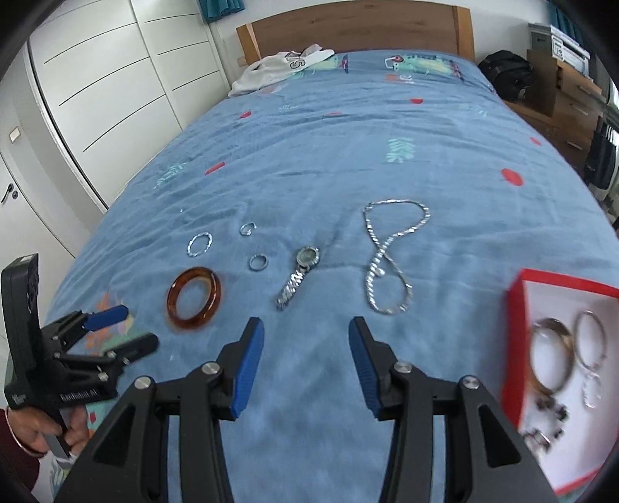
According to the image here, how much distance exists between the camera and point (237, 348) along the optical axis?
0.089 m

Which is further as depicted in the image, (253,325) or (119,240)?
(119,240)

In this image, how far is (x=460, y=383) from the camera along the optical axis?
0.207 feet

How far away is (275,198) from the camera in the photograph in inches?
12.42

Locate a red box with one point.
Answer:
[518,310]

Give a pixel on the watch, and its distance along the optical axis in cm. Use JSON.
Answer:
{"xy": [299, 277], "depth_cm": 23.4}

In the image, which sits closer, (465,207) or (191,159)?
(465,207)

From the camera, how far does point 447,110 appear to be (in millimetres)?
437

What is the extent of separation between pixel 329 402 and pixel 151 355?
0.206 m

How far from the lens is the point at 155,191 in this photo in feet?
1.534

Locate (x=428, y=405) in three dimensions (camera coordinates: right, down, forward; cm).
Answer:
(3.8, 4.5, 5.6)

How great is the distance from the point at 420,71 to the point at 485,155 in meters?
0.816

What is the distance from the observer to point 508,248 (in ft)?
0.630

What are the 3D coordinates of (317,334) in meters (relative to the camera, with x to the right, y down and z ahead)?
(0.010, 0.062, 0.193)

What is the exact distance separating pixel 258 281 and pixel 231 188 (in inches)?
7.95

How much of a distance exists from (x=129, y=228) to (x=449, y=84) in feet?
3.806

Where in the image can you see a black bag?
[507, 74]

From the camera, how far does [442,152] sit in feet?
1.062

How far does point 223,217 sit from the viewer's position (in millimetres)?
320
